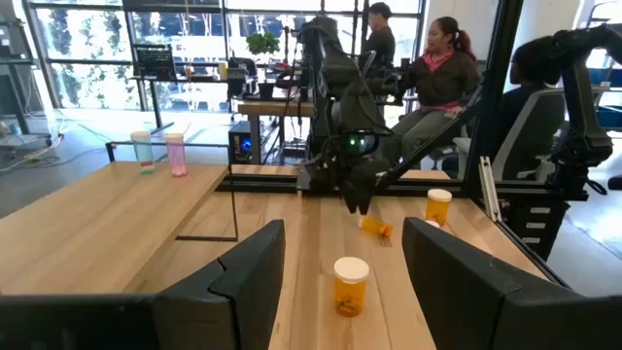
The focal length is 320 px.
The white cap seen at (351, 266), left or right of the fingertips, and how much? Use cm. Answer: 3.8 right
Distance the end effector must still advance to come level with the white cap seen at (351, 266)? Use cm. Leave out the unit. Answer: 25.2
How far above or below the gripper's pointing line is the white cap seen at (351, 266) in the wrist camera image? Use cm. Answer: 19.5 down
